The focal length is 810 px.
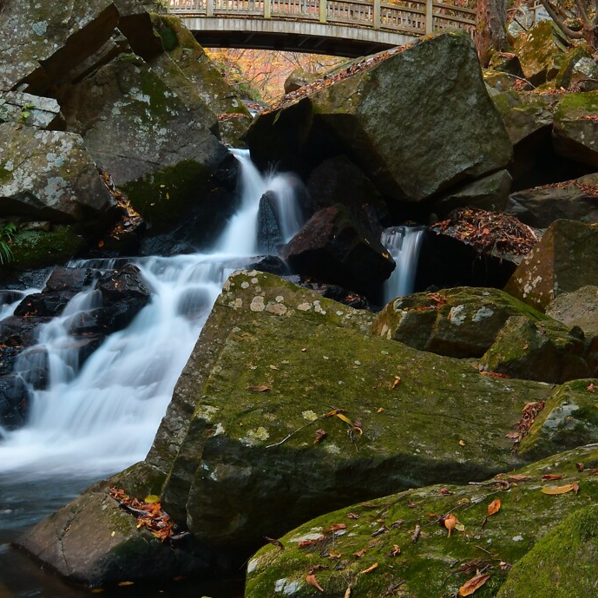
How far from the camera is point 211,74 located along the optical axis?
51.9 ft

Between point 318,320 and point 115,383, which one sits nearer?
point 318,320

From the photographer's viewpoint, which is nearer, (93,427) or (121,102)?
(93,427)

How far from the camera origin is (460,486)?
10.9ft

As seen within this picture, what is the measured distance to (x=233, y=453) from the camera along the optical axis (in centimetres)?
390

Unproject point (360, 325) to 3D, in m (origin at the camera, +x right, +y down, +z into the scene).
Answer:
(0.46, 0.20, 6.06)

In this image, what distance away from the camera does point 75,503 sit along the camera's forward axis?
16.7 ft

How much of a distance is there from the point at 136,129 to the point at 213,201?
5.21 ft

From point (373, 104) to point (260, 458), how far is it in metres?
7.08

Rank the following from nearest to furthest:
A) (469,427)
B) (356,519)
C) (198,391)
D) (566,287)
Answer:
(356,519) → (469,427) → (198,391) → (566,287)

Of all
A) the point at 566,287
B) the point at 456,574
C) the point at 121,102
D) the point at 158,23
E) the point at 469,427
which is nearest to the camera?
the point at 456,574

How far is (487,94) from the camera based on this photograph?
1066 centimetres

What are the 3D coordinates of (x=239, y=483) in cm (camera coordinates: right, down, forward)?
(-29, 88, 392)

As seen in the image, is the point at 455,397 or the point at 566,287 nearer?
the point at 455,397

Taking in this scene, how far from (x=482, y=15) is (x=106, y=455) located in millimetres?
14107

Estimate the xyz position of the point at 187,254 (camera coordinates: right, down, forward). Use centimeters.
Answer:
(-156, -62, 1133)

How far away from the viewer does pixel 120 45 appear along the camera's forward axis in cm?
1219

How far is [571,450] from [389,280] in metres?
6.86

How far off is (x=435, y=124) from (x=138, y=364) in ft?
16.4

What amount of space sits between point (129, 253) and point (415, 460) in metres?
7.84

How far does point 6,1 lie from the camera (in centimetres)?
1096

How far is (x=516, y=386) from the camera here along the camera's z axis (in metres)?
4.61

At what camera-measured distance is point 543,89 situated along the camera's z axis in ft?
44.1
